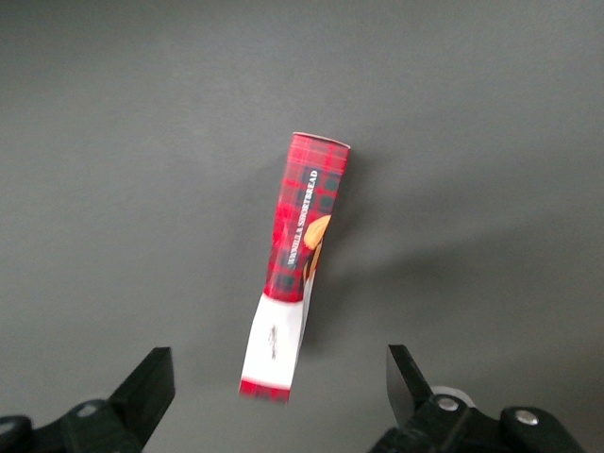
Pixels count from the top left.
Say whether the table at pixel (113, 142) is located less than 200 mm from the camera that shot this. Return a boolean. False
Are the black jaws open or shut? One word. Open
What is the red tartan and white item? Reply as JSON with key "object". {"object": "shortbread package"}
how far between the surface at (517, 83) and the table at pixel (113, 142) About 380 mm
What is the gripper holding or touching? The gripper isn't holding or touching anything.
